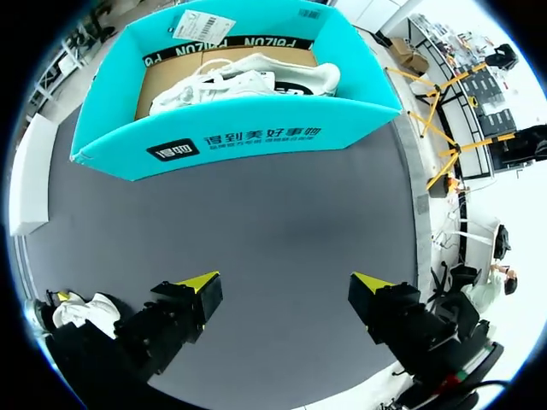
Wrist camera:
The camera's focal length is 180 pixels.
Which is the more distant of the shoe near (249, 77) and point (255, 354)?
Point (255, 354).
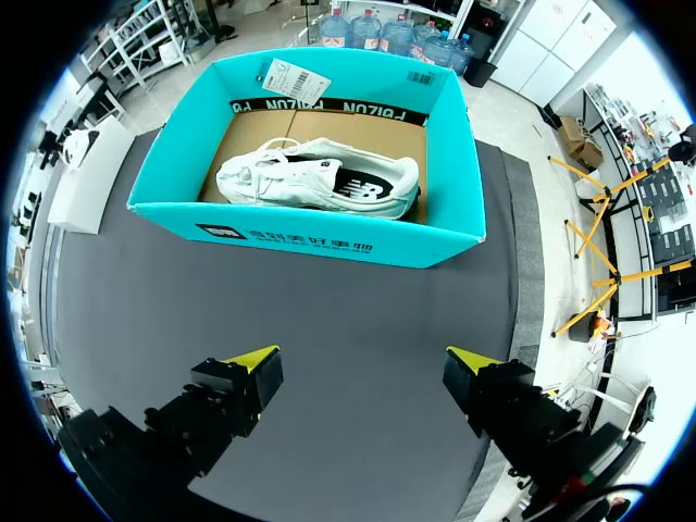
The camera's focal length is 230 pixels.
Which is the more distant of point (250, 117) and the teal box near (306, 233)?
Point (250, 117).
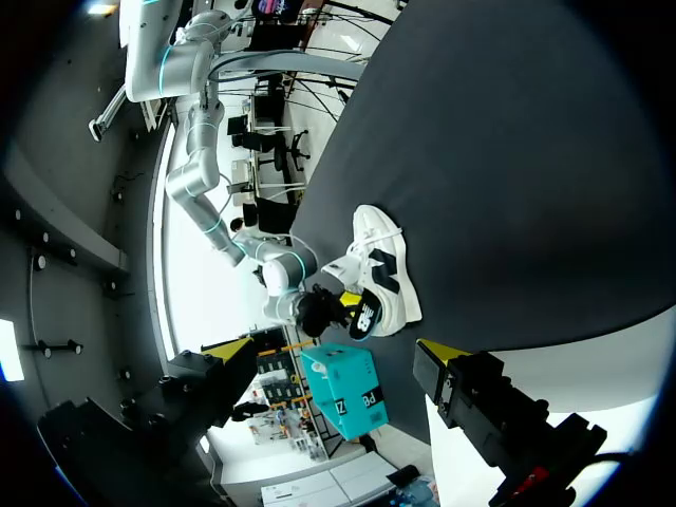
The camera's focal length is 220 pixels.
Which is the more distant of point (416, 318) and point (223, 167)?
Point (223, 167).
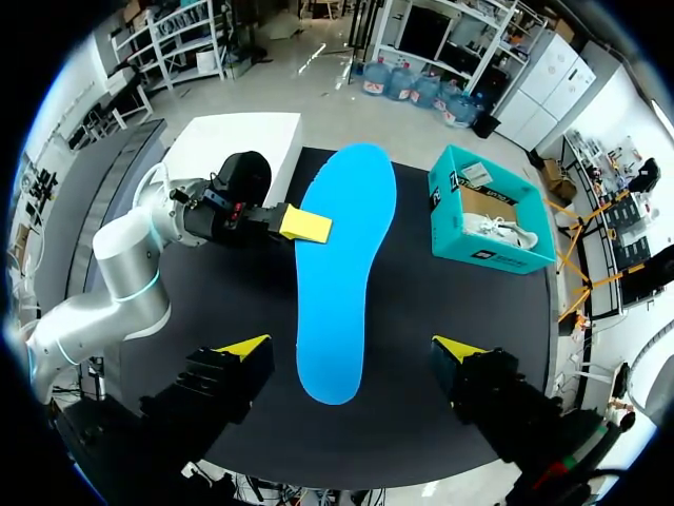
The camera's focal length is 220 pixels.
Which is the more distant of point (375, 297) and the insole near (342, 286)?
Point (375, 297).
